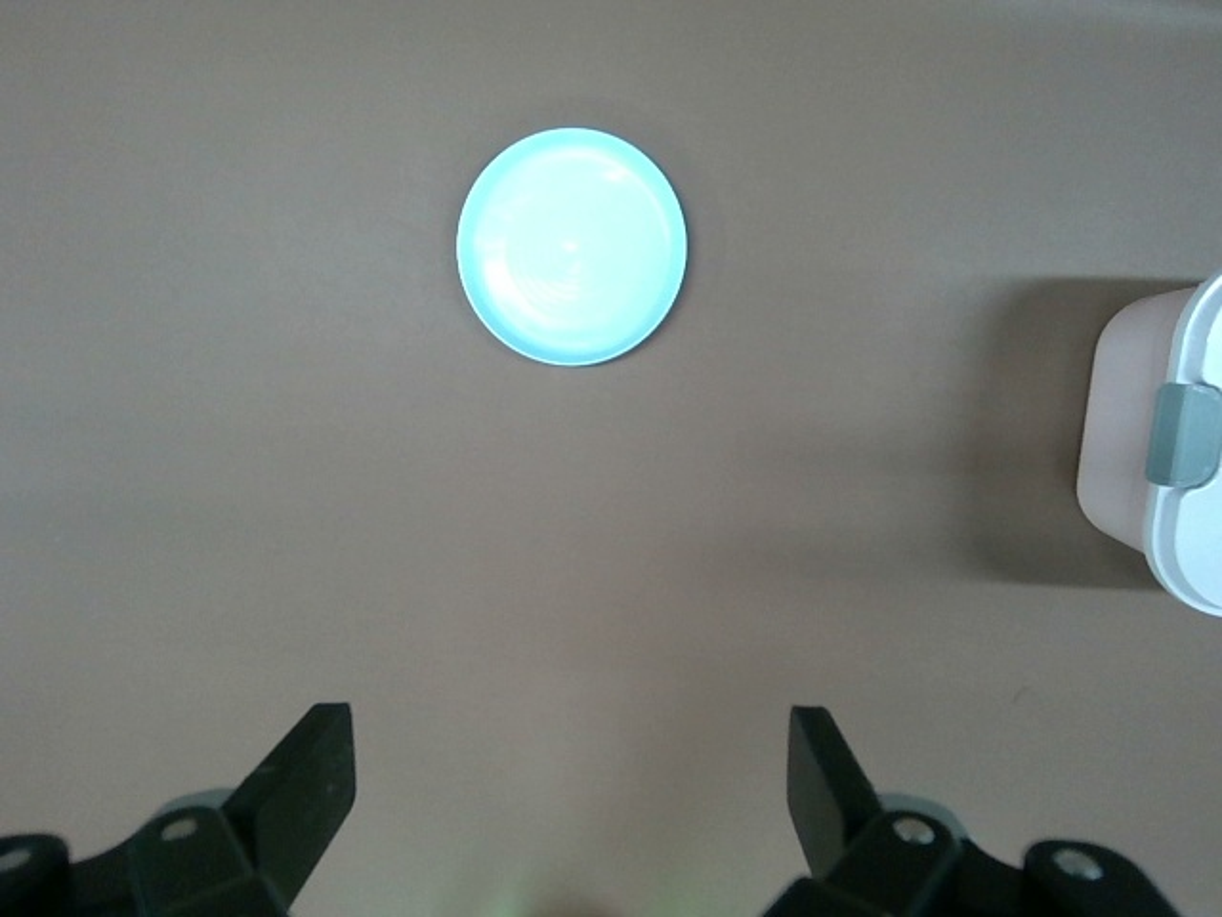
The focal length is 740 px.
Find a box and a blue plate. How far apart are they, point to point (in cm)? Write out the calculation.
Box: pixel (1156, 449), depth ~ 47.2 cm
Blue plate: pixel (575, 245), depth ~ 60.4 cm
Difference across the image ~ 41.7 cm
Depth difference = 60.4 - 47.2 = 13.2 cm
Distance = sqrt(difference across the image**2 + depth difference**2) = sqrt(41.7**2 + 13.2**2) = 43.7 cm
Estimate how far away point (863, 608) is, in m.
0.647
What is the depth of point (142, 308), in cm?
63.7
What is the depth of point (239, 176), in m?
0.615
